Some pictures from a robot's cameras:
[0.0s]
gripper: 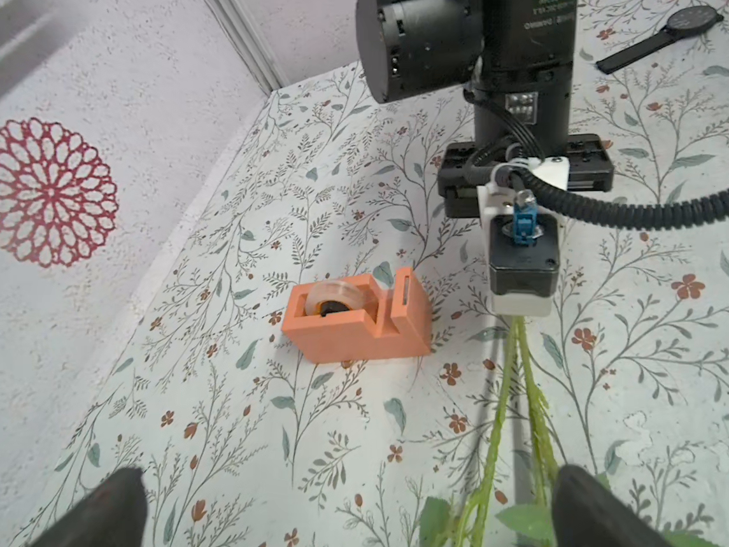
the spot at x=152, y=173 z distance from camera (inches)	24
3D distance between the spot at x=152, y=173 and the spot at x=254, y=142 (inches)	7
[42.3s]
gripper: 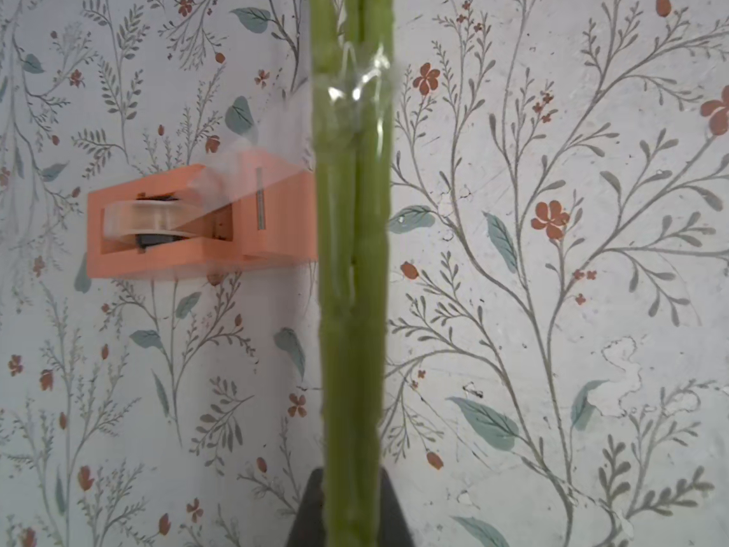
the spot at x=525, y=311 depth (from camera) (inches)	7
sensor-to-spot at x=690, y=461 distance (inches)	7
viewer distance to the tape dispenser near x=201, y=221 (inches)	7
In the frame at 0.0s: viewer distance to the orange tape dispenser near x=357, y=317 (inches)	13
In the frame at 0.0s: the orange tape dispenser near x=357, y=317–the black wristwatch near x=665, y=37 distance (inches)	17
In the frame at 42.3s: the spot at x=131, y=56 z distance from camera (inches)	11
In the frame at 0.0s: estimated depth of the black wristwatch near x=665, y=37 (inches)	17
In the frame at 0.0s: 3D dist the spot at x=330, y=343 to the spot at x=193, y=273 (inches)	12
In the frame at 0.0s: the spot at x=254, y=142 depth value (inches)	29
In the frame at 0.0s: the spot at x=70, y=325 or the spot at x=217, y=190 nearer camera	spot at x=70, y=325
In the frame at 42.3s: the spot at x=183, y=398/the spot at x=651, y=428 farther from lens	spot at x=183, y=398
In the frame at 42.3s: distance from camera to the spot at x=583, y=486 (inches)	7
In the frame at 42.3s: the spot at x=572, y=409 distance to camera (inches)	7
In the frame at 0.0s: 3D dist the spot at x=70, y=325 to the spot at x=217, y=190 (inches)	11
